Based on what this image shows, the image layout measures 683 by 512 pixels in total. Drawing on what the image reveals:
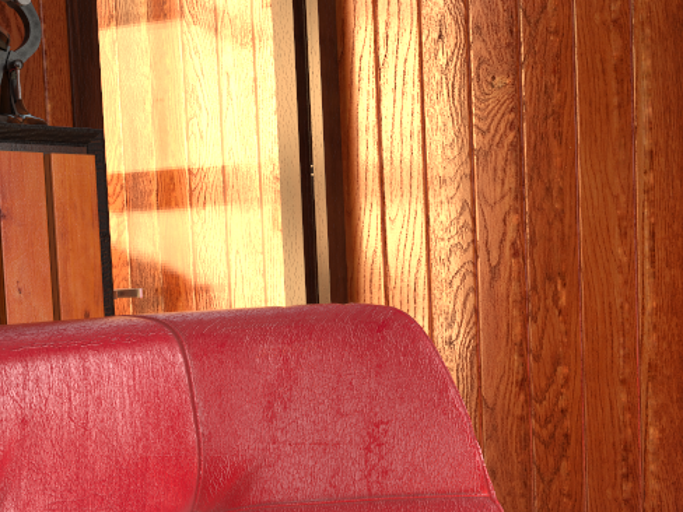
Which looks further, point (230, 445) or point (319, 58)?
point (319, 58)

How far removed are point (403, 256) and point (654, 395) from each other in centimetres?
64

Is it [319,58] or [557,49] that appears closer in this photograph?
[557,49]

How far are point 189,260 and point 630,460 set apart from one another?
3.79 ft

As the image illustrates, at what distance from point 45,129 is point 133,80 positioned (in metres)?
1.25

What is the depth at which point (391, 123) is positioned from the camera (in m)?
2.71

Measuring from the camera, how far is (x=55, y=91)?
7.21 ft

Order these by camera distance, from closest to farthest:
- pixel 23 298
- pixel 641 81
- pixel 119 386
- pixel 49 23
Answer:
1. pixel 119 386
2. pixel 23 298
3. pixel 49 23
4. pixel 641 81

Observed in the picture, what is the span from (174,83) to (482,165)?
822 millimetres

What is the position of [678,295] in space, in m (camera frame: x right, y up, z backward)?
(0.62, -0.07, -2.31)

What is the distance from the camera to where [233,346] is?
0.96m

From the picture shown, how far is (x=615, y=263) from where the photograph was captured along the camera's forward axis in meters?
2.38

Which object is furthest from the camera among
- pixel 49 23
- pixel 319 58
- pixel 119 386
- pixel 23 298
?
pixel 319 58

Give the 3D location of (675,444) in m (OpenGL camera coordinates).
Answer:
(0.62, -0.35, -2.31)

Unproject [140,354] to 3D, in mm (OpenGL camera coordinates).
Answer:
(-151, -74, -924)

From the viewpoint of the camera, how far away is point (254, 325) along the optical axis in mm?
977

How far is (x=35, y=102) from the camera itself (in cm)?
216

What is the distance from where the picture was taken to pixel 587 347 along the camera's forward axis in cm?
242

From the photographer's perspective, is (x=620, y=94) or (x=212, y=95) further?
(x=212, y=95)

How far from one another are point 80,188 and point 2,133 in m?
0.14

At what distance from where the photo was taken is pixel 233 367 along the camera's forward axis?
96 cm

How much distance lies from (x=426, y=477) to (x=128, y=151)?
2.20 metres

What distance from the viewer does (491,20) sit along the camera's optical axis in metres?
2.55
